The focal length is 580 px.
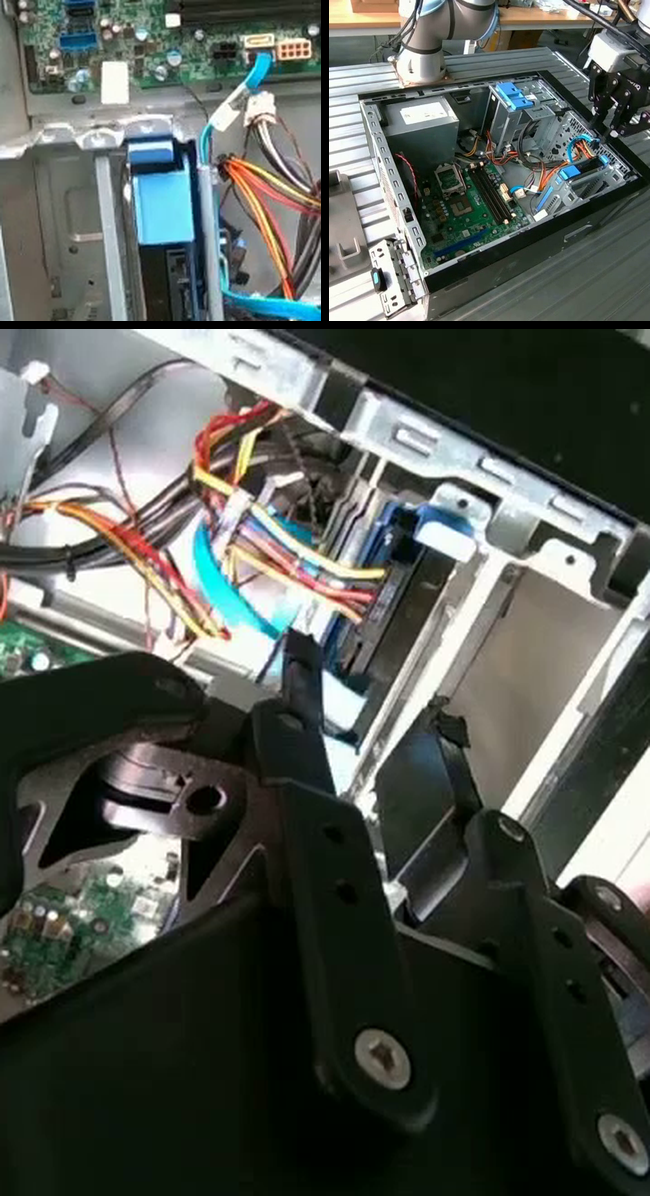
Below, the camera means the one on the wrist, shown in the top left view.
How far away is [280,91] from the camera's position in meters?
0.367

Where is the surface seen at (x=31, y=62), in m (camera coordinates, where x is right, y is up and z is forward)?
(-0.078, 0.060, 0.356)

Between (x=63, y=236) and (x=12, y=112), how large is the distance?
9.5 cm

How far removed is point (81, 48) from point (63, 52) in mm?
11

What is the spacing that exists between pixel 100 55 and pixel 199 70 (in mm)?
61

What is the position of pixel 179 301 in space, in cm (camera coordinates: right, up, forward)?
(0.8, -5.6, 23.1)

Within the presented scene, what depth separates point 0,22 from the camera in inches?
12.96

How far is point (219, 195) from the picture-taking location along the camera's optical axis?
1.217 ft

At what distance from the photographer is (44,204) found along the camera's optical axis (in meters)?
0.386

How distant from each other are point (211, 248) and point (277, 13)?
17.5 cm

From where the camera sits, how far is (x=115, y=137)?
0.217m

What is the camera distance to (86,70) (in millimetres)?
355

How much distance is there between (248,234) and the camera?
37.9 cm

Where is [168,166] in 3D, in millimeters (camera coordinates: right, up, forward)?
(3, -2, 222)

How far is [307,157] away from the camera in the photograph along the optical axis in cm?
37.8

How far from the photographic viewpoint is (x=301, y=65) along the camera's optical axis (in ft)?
1.166
